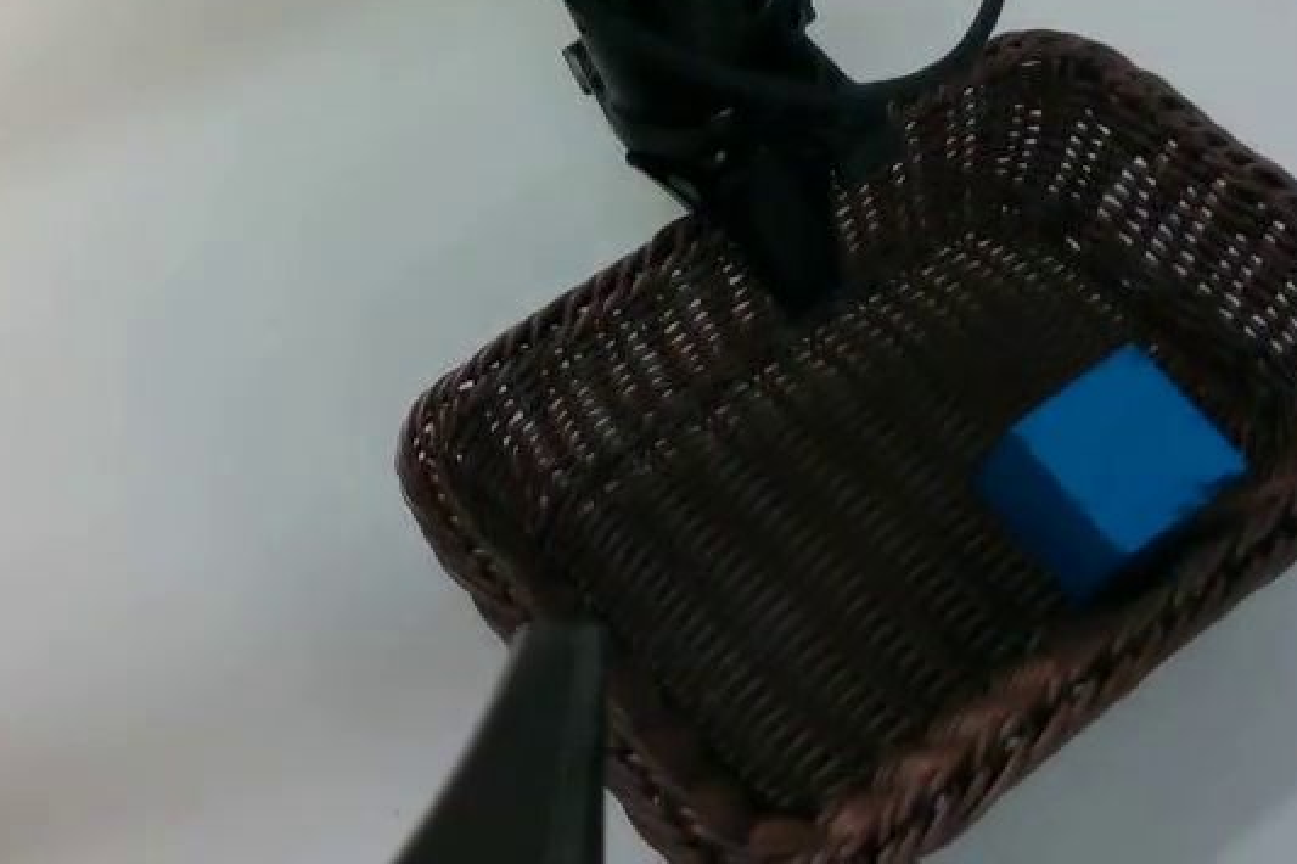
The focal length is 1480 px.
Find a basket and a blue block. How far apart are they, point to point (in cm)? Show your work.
Basket: at (509, 548), depth ≈ 44.5 cm
Blue block: at (1113, 470), depth ≈ 44.6 cm
Offset across the image ≈ 18.2 cm
Depth offset = 44.6 − 44.5 = 0.1 cm
Straight-line distance = √(offset across the image² + depth offset²) = √(18.2² + 0.1²) = 18.2 cm
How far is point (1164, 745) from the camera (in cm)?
46.3
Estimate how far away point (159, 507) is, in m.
0.513
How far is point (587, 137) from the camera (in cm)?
60.7
